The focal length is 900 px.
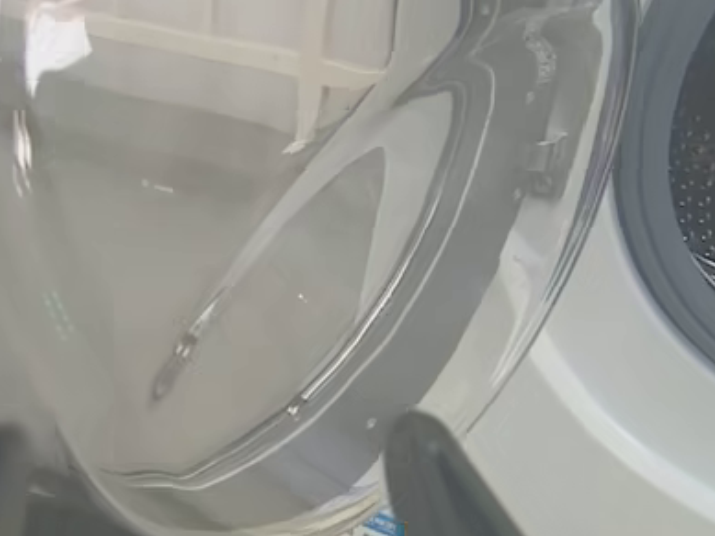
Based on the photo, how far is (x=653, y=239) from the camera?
21.47 inches

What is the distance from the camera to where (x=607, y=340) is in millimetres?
575

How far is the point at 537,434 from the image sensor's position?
59.1 cm

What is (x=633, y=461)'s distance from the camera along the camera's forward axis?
57.9 centimetres

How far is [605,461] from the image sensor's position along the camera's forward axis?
1.908ft
